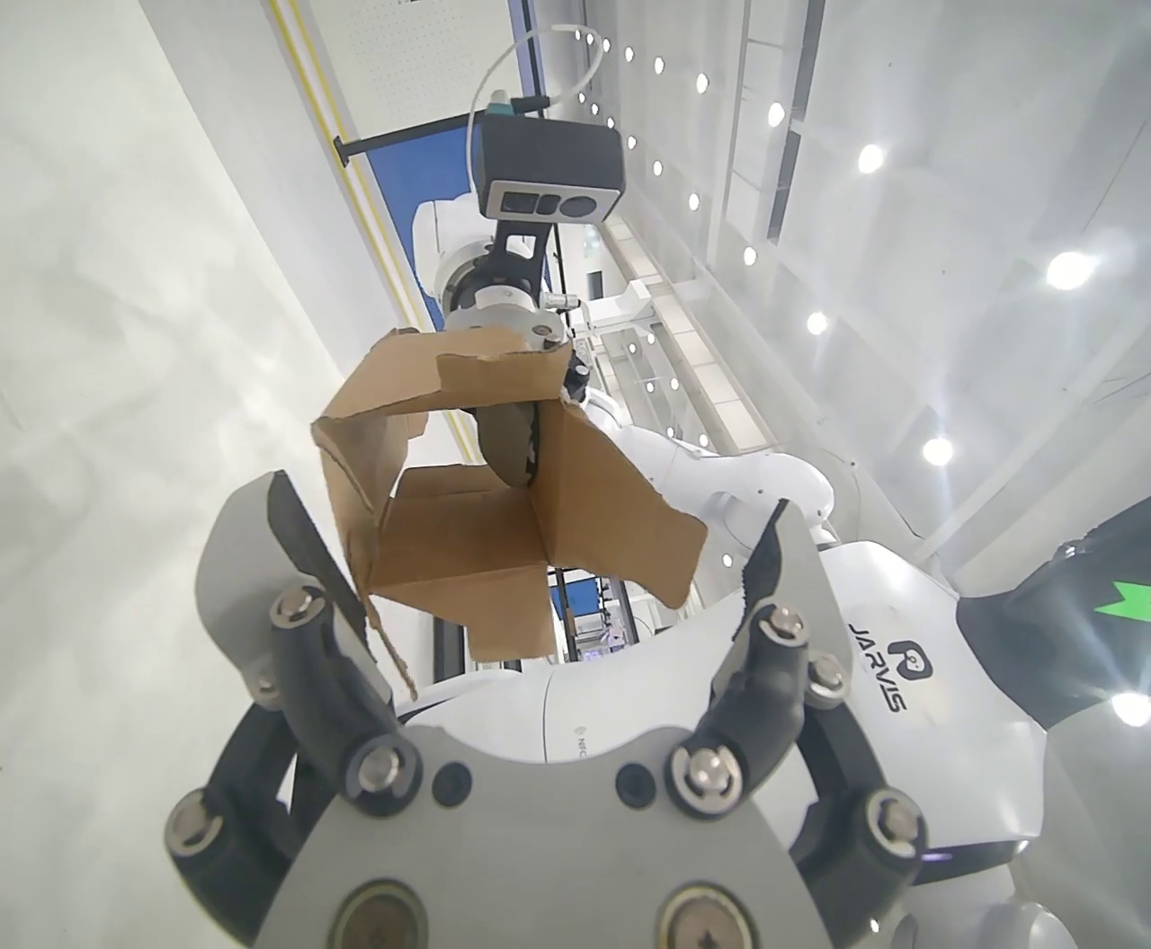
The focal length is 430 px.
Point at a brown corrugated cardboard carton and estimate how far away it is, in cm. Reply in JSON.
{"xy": [465, 545], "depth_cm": 18.6}
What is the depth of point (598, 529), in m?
0.155
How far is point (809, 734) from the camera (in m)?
0.074
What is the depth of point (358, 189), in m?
2.460
